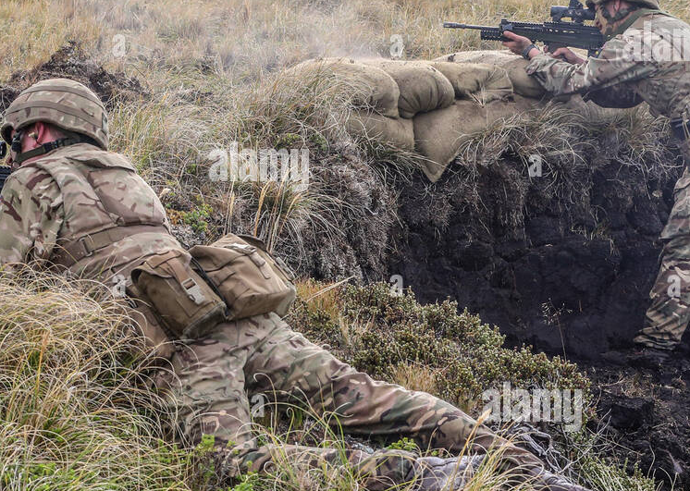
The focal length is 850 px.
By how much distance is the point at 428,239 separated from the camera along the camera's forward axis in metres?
6.74

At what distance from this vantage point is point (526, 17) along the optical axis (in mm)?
10267

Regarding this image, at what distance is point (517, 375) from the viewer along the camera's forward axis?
4905 mm

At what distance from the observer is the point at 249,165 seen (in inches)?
227

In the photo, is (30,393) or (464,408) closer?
(30,393)

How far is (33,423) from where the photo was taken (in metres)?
3.02

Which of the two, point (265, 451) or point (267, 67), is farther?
point (267, 67)

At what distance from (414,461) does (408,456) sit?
0.07 metres

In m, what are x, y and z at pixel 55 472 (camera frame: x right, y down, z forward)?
(-0.96, 0.76, 2.78)

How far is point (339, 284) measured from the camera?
5.00 meters

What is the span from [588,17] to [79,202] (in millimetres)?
5060

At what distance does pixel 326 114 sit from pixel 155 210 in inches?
104

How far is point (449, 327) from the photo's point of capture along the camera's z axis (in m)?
5.34

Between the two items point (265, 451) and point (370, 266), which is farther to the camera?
point (370, 266)

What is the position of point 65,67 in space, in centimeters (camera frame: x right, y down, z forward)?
(-218, -138, 643)

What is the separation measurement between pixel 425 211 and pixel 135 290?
3581 mm

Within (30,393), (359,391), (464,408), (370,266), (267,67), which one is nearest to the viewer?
(30,393)

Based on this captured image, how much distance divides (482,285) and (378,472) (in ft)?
12.0

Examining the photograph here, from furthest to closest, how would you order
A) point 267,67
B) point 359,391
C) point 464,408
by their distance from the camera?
point 267,67 > point 464,408 > point 359,391

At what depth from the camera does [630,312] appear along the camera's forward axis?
7198 mm

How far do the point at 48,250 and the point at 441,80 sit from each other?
401 cm

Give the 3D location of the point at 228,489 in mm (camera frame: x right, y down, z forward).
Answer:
(-415, 870, 3055)

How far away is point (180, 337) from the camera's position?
3.48 m
